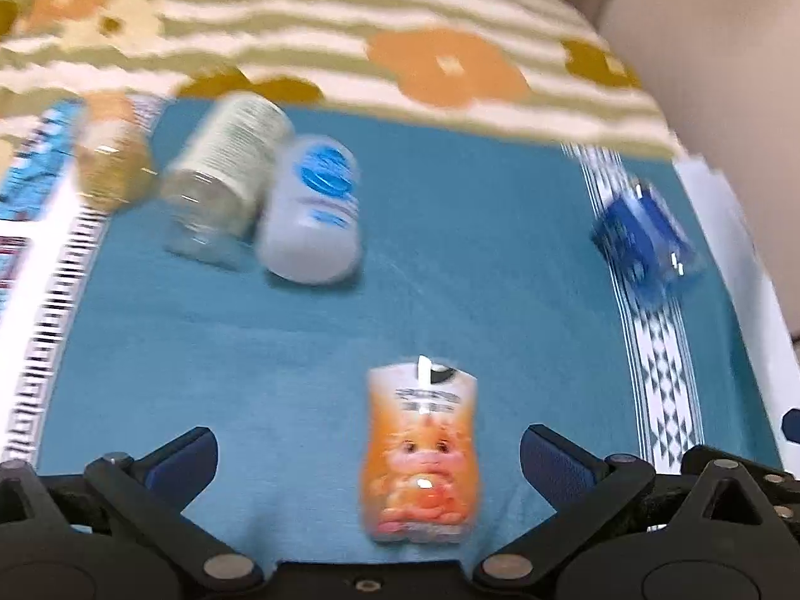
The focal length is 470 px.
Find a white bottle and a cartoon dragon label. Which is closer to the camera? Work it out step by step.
White bottle: at (314, 214), depth ~ 25.4 cm
Cartoon dragon label: at (420, 454), depth ~ 20.5 cm
Compare the depths: 20.5 < 25.4
Closer: cartoon dragon label
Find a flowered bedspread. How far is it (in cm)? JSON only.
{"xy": [250, 24], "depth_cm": 74.3}
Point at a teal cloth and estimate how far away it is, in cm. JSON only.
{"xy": [441, 264], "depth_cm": 32.3}
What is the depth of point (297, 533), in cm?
23.5
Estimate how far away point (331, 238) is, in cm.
26.1
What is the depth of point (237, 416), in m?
0.260
